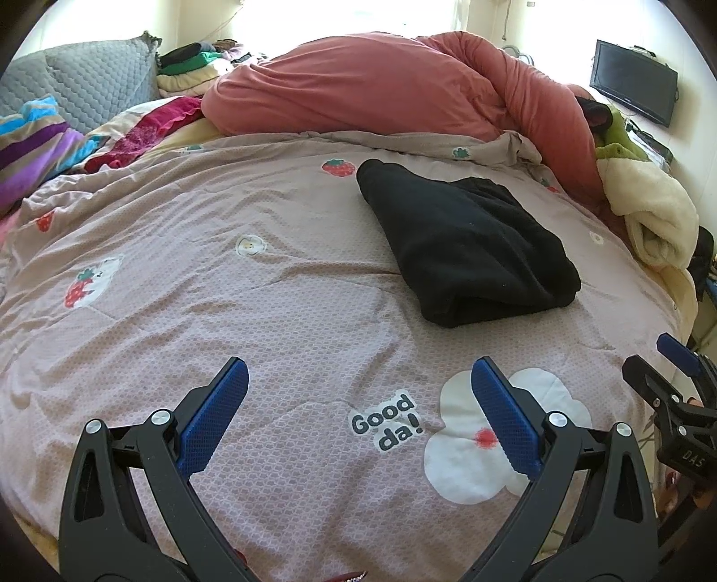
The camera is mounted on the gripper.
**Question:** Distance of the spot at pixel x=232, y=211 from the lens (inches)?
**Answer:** Maybe 12.7 in.

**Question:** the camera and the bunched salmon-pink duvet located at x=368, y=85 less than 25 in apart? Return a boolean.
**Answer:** True

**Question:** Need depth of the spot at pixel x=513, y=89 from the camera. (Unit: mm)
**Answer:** It's about 455 mm away.

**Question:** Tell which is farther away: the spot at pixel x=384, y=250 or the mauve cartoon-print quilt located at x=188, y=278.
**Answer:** The spot at pixel x=384, y=250 is deeper.

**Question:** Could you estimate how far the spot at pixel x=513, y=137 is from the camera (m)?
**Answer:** Maybe 0.500 m.

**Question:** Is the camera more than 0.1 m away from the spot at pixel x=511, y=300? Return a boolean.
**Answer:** True

